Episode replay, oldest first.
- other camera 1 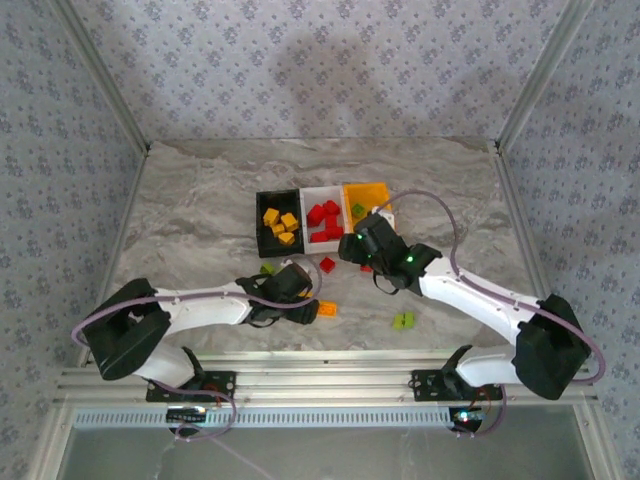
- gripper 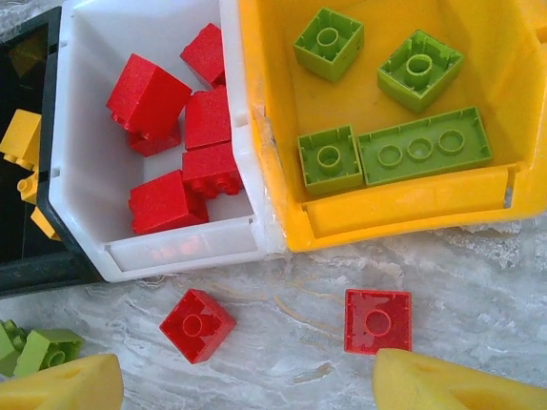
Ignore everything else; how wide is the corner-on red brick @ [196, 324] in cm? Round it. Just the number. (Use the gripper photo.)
4
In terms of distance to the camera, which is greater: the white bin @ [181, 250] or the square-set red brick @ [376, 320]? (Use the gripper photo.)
white bin
